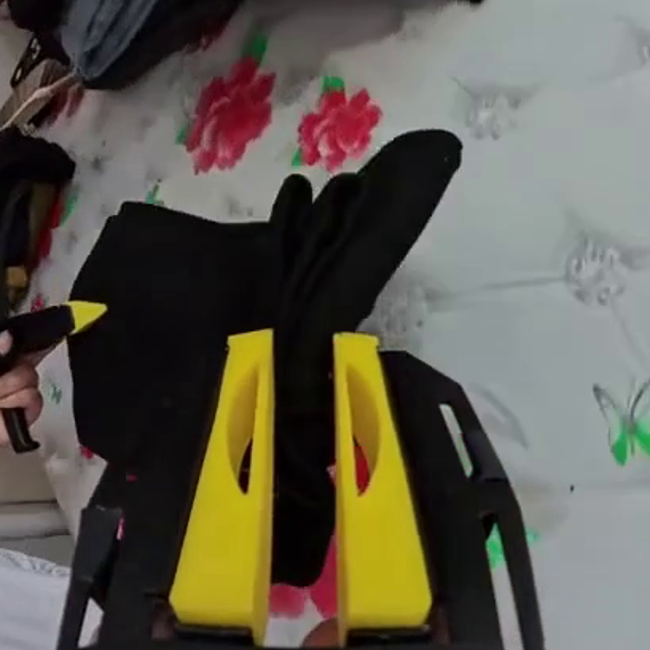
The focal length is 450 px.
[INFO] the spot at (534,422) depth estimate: 9.8 in
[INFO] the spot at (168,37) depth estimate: 22.9 in
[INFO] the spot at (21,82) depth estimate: 42.0 in
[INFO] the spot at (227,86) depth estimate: 19.8 in
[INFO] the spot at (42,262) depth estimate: 31.9 in
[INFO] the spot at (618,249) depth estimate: 9.2 in
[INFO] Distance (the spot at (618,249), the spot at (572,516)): 6.2 in
